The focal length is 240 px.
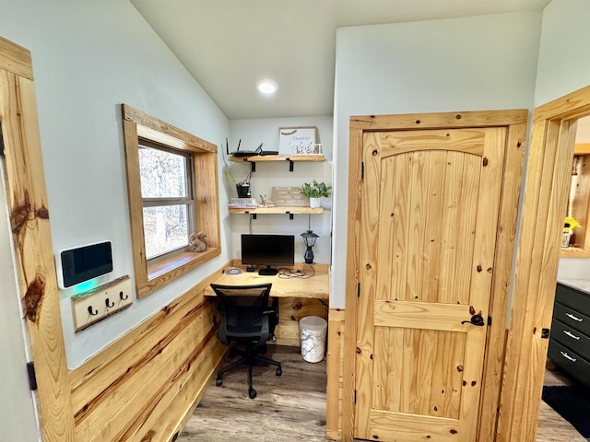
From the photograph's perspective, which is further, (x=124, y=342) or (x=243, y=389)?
(x=243, y=389)

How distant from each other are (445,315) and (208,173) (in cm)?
214

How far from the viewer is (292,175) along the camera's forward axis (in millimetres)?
2586

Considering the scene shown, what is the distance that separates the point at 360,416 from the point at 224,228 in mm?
1923

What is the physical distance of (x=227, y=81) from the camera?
75.4 inches

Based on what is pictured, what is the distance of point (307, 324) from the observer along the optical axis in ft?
7.87

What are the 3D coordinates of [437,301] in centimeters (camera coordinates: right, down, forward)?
(88, 50, 145)

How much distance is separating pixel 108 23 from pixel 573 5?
84.1 inches

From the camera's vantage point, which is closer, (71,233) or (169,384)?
(71,233)

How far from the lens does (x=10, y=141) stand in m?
0.76

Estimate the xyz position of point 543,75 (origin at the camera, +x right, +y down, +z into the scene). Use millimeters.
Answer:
(1289, -753, 1225)

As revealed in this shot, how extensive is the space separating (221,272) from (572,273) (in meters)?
3.31

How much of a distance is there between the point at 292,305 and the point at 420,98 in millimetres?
2184

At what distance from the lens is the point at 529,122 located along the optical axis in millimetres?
1277

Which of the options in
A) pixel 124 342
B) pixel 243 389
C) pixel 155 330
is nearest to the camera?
pixel 124 342

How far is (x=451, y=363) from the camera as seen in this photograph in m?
1.49

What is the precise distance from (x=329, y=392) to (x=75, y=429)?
132cm

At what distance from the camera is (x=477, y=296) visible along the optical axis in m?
1.42

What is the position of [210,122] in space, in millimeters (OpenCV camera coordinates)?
(-757, -890, 2119)

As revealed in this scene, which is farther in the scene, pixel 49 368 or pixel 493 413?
pixel 493 413

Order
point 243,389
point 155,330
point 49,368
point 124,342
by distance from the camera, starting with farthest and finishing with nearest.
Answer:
point 243,389, point 155,330, point 124,342, point 49,368

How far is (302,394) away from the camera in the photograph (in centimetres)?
201

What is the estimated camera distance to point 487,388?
4.79 ft
